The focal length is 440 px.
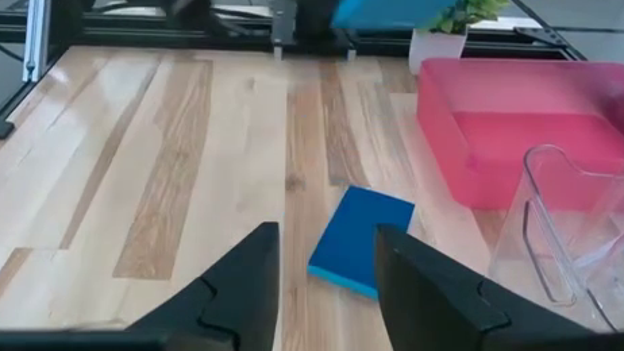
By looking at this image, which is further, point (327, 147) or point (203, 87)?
point (203, 87)

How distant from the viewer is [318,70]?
61.4 centimetres

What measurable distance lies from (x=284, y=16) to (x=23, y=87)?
1.182 feet

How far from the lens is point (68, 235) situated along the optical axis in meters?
0.36

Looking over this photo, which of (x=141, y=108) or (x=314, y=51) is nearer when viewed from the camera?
(x=141, y=108)

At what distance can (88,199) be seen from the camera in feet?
1.29

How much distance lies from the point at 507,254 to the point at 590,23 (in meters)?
3.48

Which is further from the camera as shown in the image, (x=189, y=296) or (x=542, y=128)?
(x=542, y=128)

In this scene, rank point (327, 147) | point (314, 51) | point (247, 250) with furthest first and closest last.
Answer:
point (314, 51) > point (327, 147) > point (247, 250)

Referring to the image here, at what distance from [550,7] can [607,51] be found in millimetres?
728

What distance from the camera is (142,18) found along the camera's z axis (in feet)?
2.19

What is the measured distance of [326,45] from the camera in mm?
645

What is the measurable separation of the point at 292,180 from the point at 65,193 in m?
0.21

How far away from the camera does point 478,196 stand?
41.9 centimetres

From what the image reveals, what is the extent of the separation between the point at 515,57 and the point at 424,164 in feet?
1.05

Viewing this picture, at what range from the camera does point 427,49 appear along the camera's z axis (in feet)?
1.90

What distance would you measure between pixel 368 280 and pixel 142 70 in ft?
1.40

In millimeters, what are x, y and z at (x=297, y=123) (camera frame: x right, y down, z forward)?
(-18, -61, 515)

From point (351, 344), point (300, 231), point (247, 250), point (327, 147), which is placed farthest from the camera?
point (327, 147)

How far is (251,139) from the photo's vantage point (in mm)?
482

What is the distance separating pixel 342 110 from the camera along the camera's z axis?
543mm

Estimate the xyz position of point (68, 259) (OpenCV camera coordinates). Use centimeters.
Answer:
(-19.6, 6.8, 34.1)

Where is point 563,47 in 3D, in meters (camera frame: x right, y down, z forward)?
(0.382, -0.195, 0.684)
